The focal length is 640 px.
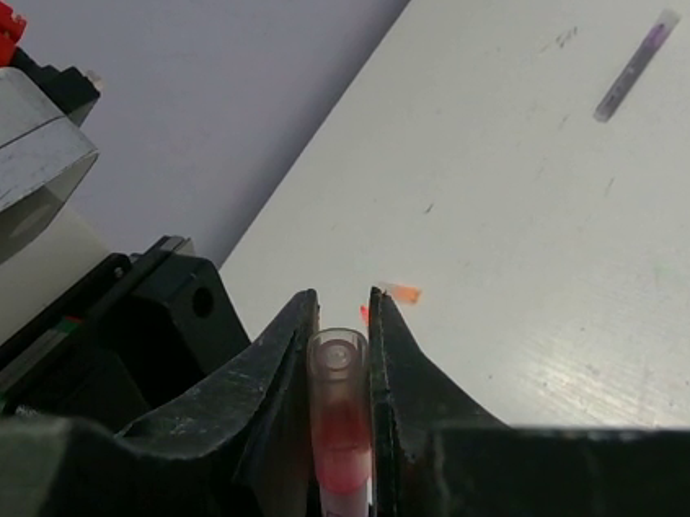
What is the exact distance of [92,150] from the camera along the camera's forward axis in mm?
127

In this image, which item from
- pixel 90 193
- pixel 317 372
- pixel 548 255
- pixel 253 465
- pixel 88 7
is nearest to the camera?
pixel 253 465

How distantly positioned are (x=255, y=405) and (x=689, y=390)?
1.305 feet

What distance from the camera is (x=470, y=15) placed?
711 mm

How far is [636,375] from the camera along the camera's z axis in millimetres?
425

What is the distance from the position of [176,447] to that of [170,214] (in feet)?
2.206

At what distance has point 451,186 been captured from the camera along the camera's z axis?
0.602 metres

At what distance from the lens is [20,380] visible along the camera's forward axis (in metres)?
0.139

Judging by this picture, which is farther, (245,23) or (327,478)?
(245,23)

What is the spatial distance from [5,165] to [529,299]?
17.30 inches

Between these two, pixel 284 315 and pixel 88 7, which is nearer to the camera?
pixel 284 315

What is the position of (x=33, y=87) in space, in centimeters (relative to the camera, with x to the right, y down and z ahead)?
(-6.0, -3.3, 12.4)

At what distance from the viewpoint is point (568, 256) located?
0.497 m

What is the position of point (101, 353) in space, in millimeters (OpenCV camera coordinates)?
(-54, 21, 146)

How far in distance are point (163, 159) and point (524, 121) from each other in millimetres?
374

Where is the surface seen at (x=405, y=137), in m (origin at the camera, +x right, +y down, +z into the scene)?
(0.064, -0.128, 0.675)

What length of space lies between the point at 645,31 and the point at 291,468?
58.7cm

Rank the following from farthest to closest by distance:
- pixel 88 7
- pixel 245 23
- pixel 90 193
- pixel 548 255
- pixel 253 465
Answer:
pixel 245 23 > pixel 90 193 > pixel 88 7 > pixel 548 255 > pixel 253 465

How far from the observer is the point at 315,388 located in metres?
0.124

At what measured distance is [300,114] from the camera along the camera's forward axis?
777 millimetres

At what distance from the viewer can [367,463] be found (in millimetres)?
138

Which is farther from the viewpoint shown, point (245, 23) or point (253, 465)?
point (245, 23)

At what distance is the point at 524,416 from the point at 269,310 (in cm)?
29.7
